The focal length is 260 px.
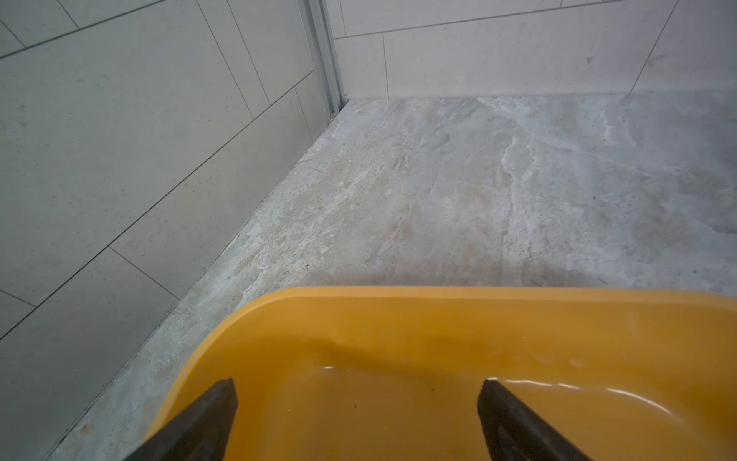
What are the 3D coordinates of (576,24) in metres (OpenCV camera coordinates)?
(0.249, -0.233, 0.289)

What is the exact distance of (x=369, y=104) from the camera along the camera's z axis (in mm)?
406

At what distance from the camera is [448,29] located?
337 mm

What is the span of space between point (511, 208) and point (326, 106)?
345 mm

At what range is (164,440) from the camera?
0.208 ft

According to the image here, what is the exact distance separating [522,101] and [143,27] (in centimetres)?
40.1

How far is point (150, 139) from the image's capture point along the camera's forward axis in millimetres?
241

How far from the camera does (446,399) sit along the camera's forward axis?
0.464 feet

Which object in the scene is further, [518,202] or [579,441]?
[518,202]

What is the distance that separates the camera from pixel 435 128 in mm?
321

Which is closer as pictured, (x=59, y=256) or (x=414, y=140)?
(x=59, y=256)

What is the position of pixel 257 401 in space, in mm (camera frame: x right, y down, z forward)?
(-56, 84, 149)

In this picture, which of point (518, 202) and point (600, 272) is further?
point (518, 202)

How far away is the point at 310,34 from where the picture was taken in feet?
1.253

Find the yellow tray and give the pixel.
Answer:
[438,295]

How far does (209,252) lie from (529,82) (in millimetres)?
456

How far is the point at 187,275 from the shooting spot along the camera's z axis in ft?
0.958

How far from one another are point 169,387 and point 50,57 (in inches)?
9.22
